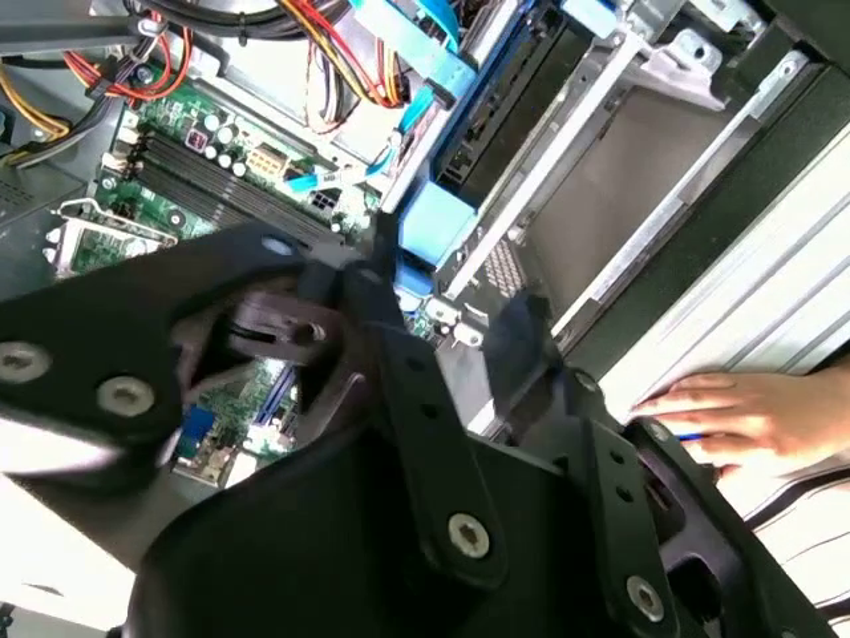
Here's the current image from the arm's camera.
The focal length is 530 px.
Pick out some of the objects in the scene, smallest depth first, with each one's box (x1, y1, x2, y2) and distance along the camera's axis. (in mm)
blue plastic drive bracket: [398, 181, 477, 270], 188 mm
multicolored wire bundle: [278, 0, 400, 108], 230 mm
blue flat cable: [284, 85, 434, 193], 241 mm
multicolored wire bundle: [376, 39, 404, 106], 246 mm
multicolored wire bundle: [64, 28, 193, 101], 258 mm
multicolored wire bundle: [0, 64, 70, 141], 275 mm
green motherboard: [58, 85, 380, 437], 309 mm

